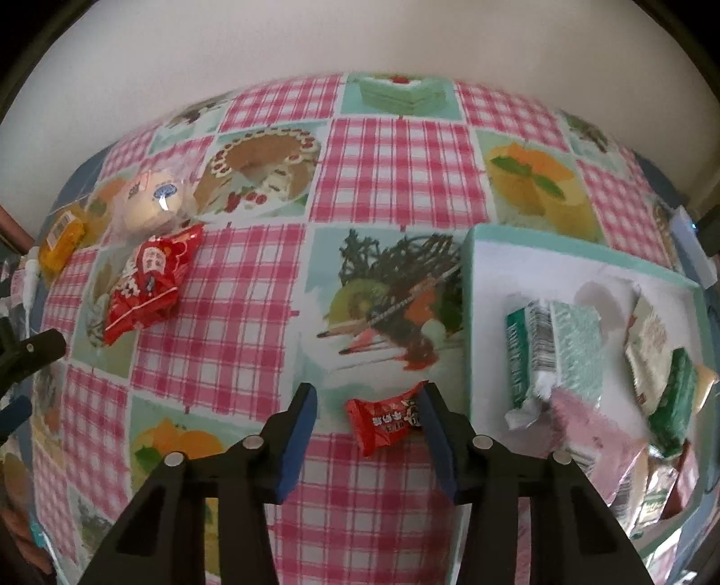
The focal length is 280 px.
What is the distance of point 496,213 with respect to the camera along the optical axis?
0.545 feet

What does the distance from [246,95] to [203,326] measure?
26.3 centimetres

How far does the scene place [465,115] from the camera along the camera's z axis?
0.195 m

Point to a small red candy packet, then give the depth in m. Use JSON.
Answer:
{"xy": [387, 421], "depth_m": 0.122}

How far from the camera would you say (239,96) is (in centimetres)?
21.5

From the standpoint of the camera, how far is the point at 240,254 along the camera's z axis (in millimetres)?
164

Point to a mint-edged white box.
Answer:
(477, 288)

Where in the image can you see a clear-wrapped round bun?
(153, 203)

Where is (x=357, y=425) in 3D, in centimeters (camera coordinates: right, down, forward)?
(-0.3, 5.0, 12.0)

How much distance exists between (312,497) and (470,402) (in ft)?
0.296

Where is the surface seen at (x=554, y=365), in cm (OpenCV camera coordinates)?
(8.7, 2.2, 10.4)

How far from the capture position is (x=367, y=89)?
20.5 centimetres

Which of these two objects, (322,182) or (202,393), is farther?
(322,182)

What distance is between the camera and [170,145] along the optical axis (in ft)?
0.684

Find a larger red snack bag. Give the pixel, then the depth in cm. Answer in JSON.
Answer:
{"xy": [151, 281], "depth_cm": 11.8}

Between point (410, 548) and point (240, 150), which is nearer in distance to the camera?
point (410, 548)

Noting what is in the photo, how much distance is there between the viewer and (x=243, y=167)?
191mm

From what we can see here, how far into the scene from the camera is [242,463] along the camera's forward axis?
0.199ft

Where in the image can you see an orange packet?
(61,243)

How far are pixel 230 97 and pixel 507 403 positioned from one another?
38.7 centimetres

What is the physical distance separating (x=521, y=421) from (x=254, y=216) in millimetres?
201

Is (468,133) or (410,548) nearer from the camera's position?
(410,548)
